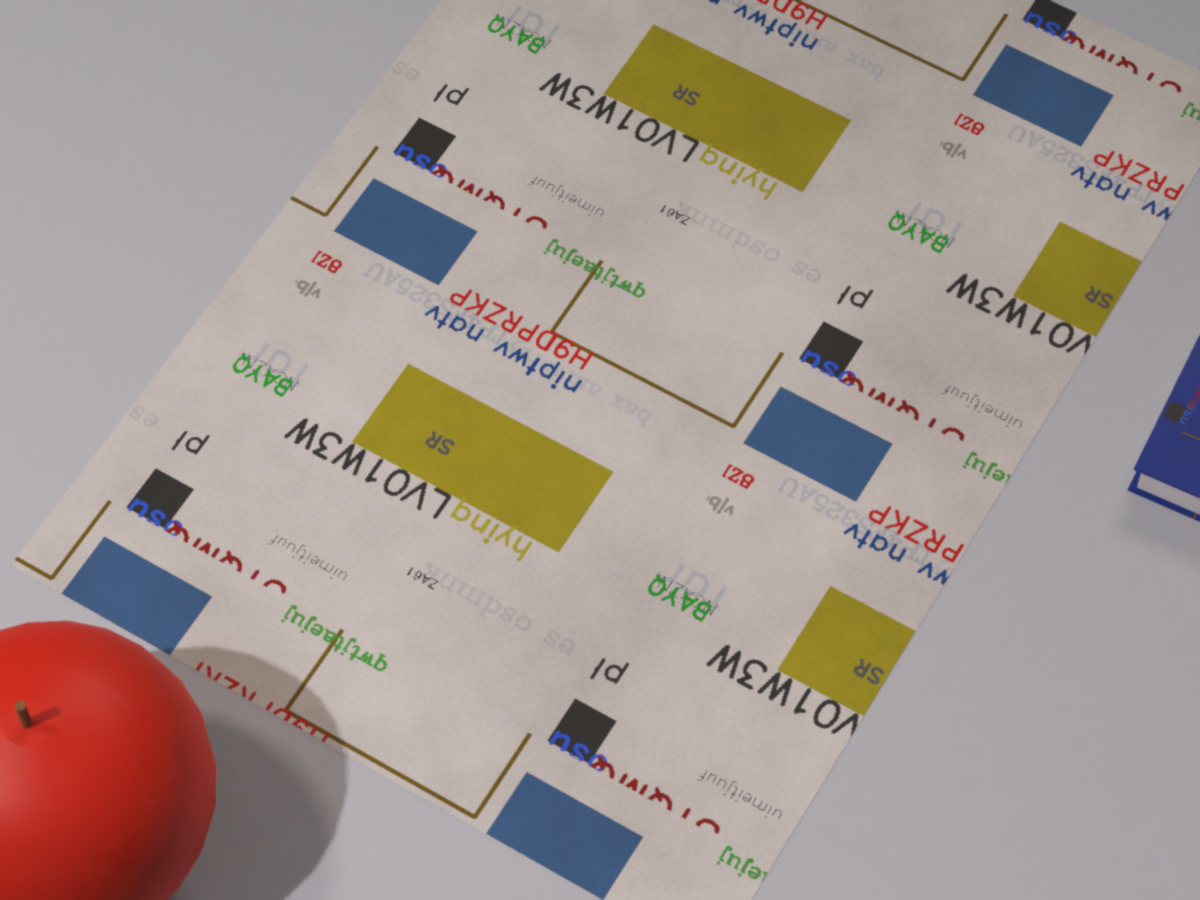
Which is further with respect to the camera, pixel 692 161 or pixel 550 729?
pixel 692 161

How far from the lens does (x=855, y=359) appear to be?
34.62 inches

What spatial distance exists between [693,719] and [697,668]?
14 millimetres

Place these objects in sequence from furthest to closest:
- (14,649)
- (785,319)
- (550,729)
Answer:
(785,319) > (550,729) > (14,649)

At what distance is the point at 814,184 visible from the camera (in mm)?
906

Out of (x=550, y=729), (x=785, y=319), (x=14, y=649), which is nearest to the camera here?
(x=14, y=649)

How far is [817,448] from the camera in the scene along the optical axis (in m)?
0.866

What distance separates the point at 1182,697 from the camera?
0.832m

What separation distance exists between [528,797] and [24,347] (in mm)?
189

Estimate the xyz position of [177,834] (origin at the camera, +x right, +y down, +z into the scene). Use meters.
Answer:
(-0.098, 0.089, 0.765)

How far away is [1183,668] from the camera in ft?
2.742

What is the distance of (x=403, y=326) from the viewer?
0.885m

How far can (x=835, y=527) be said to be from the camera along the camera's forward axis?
855mm

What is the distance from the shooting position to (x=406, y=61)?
3.039 ft

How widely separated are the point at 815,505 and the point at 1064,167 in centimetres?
12.7

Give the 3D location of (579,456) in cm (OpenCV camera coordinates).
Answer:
(-0.5, 0.2, 86.6)

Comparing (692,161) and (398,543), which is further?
(692,161)

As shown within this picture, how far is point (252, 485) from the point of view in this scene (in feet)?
2.829

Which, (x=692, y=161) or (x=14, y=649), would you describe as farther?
(x=692, y=161)

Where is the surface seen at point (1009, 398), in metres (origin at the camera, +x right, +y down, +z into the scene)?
(0.109, -0.014, 0.873)

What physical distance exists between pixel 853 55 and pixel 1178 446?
154 millimetres

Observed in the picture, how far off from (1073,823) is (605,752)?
0.386 ft

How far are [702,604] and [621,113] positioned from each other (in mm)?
153
